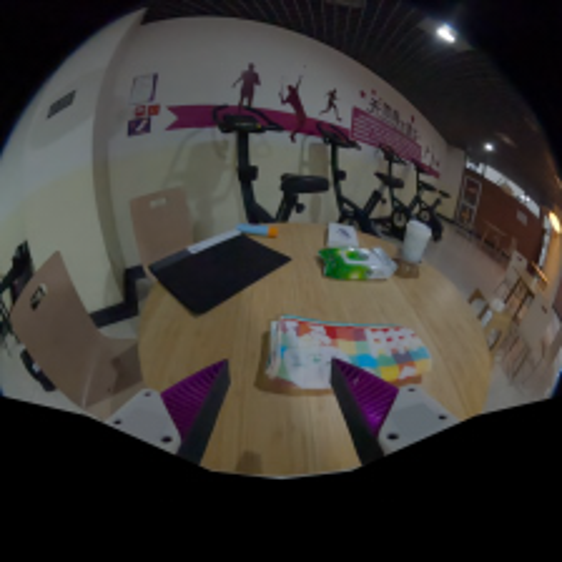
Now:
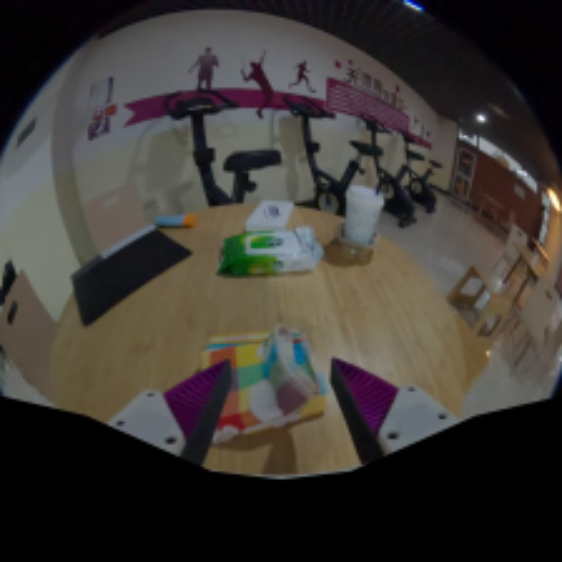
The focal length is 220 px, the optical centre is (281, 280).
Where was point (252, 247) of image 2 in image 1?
[348, 258]
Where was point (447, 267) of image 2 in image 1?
hidden
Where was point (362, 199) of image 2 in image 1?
[418, 230]
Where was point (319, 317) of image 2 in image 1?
[404, 309]
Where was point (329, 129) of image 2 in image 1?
[351, 157]
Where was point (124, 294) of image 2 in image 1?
[239, 286]
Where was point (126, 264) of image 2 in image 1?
[226, 261]
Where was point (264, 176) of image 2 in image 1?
hidden
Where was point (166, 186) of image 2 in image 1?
[201, 197]
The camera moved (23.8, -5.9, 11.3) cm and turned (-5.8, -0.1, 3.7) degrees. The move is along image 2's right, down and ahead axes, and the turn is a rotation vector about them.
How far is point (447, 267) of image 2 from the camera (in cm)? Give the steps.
In image 1: hidden, so can't triangulate
Depth by eye ≈ 204.4 cm
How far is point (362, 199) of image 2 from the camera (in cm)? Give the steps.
In image 1: (418, 230)
Lens distortion: too large to triangulate
Depth by eye ≈ 42.8 cm
